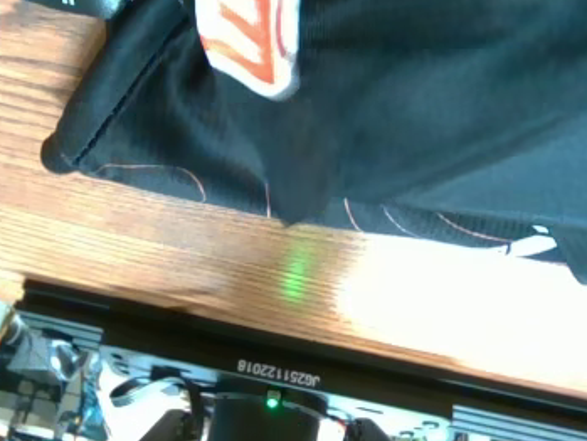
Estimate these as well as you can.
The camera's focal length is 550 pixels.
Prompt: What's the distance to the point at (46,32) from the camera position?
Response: 13.9 cm

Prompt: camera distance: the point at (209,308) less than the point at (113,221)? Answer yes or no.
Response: no

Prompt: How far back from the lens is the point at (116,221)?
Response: 22.3 cm

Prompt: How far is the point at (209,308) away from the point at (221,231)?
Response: 9.2 cm

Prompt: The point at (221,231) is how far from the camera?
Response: 21.4 cm

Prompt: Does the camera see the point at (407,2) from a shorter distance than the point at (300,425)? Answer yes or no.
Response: yes

